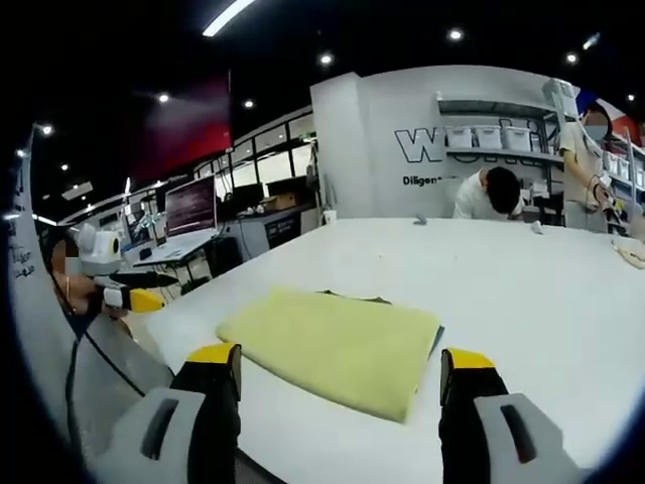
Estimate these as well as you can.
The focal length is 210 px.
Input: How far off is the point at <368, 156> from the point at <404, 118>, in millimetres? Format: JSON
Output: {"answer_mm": 768}
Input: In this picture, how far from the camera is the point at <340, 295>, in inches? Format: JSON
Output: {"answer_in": 17.7}
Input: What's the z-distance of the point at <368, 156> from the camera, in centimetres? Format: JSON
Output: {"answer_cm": 258.1}
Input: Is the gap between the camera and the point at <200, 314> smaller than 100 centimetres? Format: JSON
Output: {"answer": true}
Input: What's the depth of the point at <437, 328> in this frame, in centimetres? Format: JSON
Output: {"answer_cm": 28.7}
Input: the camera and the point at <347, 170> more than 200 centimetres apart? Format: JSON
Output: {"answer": true}
